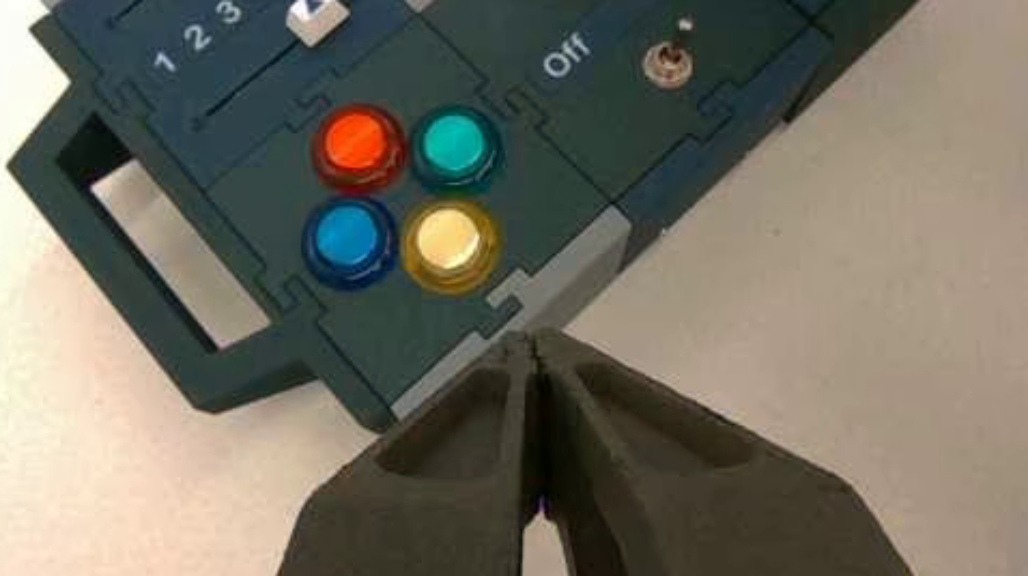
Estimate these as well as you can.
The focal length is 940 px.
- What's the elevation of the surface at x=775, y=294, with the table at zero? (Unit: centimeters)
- about 0.0 cm
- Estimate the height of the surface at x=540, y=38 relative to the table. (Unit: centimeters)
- about 8.6 cm
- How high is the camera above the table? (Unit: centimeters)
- about 38.8 cm
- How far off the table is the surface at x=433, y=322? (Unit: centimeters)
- about 8.6 cm
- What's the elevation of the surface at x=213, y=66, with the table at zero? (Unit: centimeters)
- about 8.5 cm
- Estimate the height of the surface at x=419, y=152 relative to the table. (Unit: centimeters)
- about 9.0 cm
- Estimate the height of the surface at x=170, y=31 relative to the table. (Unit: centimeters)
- about 8.4 cm
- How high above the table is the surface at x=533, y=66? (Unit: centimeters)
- about 8.6 cm
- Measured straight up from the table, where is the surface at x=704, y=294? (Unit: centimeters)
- about 0.0 cm
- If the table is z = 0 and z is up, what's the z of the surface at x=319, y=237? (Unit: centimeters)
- about 9.3 cm
